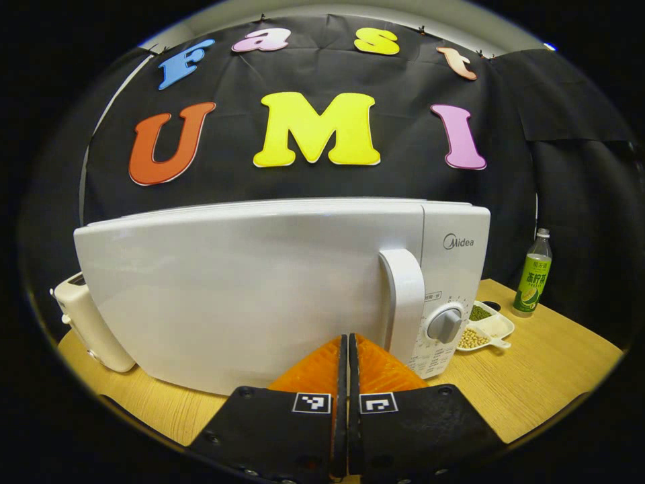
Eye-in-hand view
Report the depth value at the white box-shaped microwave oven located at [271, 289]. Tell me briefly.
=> The white box-shaped microwave oven located at [271, 289] sits about 133 mm away.
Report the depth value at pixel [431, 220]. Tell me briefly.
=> Pixel [431, 220] sits about 131 mm away.
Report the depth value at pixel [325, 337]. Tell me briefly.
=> Pixel [325, 337] sits about 144 mm away.
